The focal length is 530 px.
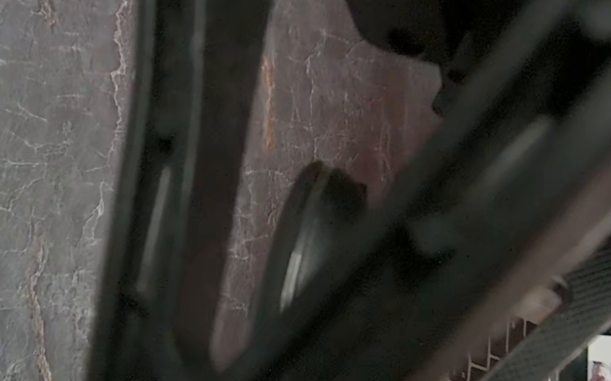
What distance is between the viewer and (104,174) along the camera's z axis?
24.6cm

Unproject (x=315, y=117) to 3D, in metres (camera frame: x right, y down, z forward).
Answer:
(0.006, -0.040, 0.326)

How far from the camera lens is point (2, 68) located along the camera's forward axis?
23.1 centimetres

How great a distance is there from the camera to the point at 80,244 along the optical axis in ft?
0.765

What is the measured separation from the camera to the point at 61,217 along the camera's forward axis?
23.1 cm

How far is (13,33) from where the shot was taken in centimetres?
23.7

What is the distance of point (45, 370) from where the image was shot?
0.214 metres

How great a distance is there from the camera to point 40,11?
24.6 centimetres

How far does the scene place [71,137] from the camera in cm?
24.1

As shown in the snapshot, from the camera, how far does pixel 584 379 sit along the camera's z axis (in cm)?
39.2
